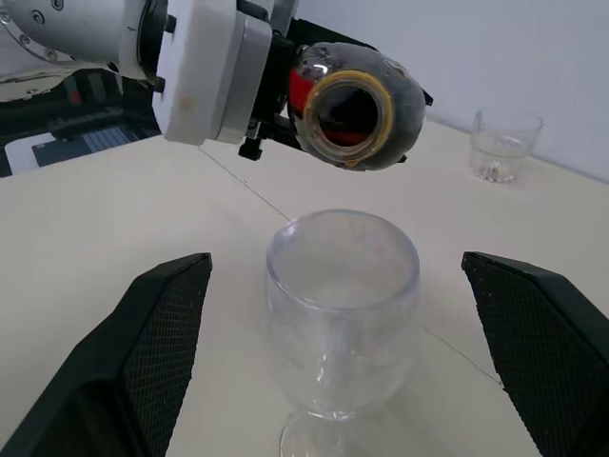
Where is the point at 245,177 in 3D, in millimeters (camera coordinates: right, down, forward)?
(-76, -70, 523)

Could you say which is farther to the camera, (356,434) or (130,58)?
(356,434)

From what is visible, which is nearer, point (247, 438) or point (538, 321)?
point (538, 321)

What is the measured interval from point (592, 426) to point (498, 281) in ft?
0.11

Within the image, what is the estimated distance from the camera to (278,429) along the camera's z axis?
0.27m

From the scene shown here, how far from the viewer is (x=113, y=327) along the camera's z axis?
6.4 cm

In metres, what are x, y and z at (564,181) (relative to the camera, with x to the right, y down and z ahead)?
(0.363, -0.064, 0.508)

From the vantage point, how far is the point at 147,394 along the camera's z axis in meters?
0.06

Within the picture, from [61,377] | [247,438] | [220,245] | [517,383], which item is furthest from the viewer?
[220,245]

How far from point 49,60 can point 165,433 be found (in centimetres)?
19.0

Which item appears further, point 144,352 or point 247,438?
point 247,438

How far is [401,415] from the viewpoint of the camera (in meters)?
0.27

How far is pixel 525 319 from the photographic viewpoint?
0.249 ft

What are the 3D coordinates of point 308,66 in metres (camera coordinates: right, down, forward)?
(0.003, -0.056, 0.128)

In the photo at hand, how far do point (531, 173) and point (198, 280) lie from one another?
56.2 centimetres

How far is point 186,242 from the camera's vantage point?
0.42 m

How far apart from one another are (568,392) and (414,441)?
9.09 inches

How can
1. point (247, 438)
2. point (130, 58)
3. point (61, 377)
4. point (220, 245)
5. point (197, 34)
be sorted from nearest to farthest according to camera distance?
point (61, 377)
point (197, 34)
point (130, 58)
point (247, 438)
point (220, 245)

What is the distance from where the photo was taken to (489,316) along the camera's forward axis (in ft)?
0.30

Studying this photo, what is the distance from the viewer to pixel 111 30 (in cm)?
16.0

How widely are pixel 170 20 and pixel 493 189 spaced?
0.48 m

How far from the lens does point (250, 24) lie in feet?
0.37

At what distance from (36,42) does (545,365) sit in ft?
0.74
